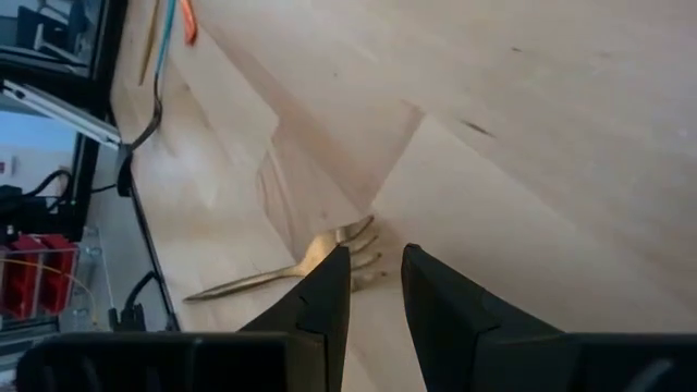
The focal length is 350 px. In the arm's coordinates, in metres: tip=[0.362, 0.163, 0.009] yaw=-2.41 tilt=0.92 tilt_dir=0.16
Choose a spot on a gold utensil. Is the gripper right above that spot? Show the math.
Gold utensil: at (354, 235)
Going straight down, the gripper lands at: (412, 254)
Error right in the picture ≈ -0.024 m
Error up in the picture ≈ 0.005 m
Picture right, in the arm's axes = (cos(yaw), sin(yaw)) = (cos(-2.41), sin(-2.41)) = (-0.744, -0.668)
Picture up, in the arm's axes = (-sin(yaw), cos(yaw)) = (0.668, -0.744)
Move = error right × picture right + error up × picture up = -0.024 × (-0.744, -0.668) + 0.005 × (0.668, -0.744) = (0.021, 0.012) m
Target = tip + move = (0.362, 0.163) + (0.021, 0.012) = (0.383, 0.175) m
Distance to move = √(0.021² + 0.012²) = 0.024 m
Lined up (within 0.02 m)? 0.024 ≥ 0.02, so no
